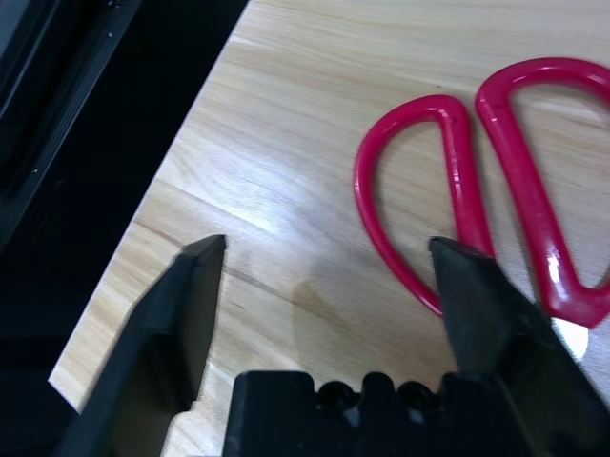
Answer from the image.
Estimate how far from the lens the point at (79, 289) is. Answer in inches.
18.0
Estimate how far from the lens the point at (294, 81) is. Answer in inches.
6.4
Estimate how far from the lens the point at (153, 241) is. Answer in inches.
6.7
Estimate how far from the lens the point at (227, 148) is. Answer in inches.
6.6
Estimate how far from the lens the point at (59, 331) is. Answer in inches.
14.6
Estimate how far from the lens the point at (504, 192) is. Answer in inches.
4.8
